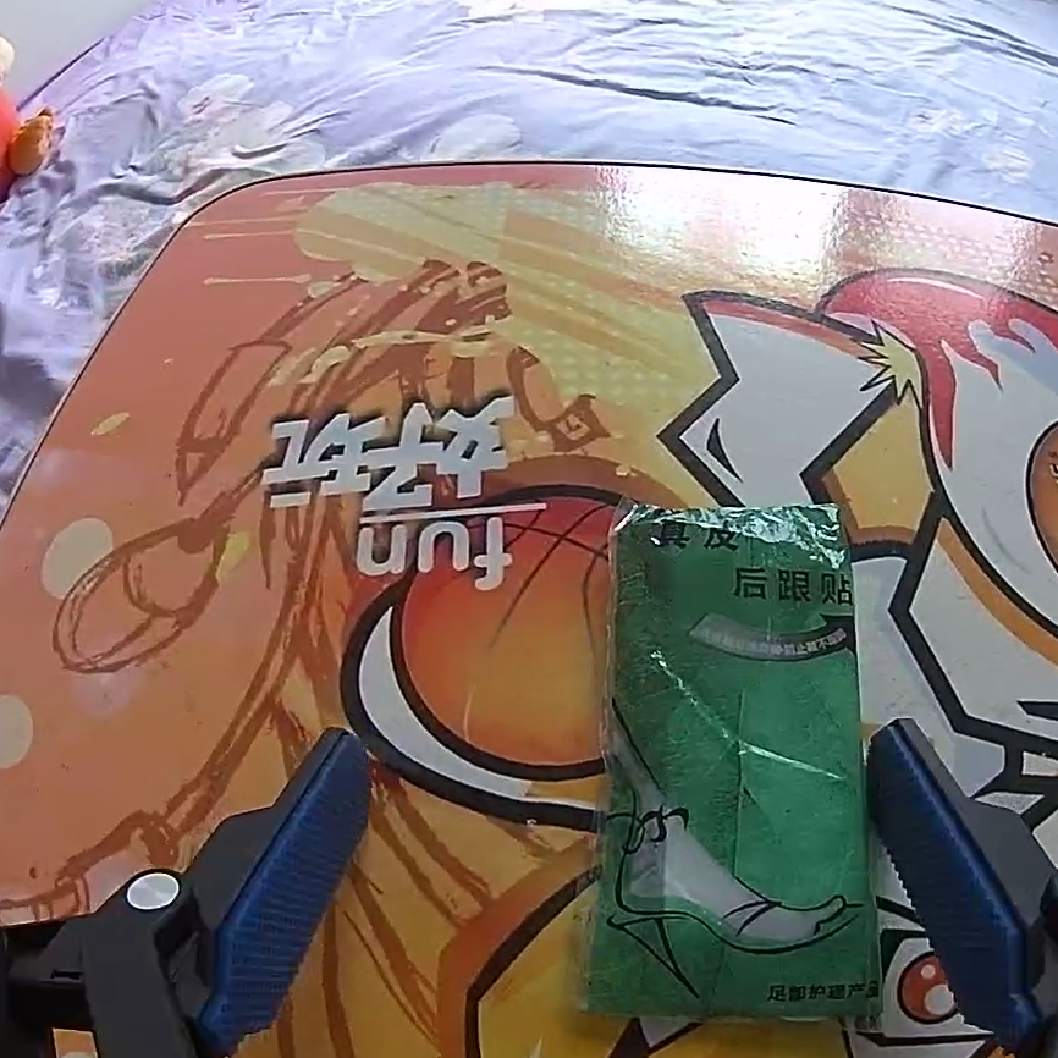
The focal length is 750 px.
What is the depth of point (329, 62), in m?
0.72
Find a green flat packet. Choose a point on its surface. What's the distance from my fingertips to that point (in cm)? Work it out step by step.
Where the fingertips would meet: pixel (620, 733), depth: about 13.1 cm
Green flat packet: pixel (734, 772), depth: about 11.1 cm
Forward = object depth - fingertip depth = 11.1 - 13.1 = -2.0 cm
Right of the fingertips: about 1.8 cm
Down from the fingertips: about 0.1 cm
Total distance = sqrt(forward^2 + right^2 + down^2) = sqrt((-2.0)^2 + 1.8^2 + 0.1^2) = 2.7 cm
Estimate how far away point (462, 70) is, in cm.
69.6
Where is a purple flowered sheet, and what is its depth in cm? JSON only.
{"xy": [745, 38], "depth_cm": 72.7}
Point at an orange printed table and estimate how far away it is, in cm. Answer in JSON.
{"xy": [134, 710], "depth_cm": 12.6}
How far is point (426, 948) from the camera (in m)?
0.11
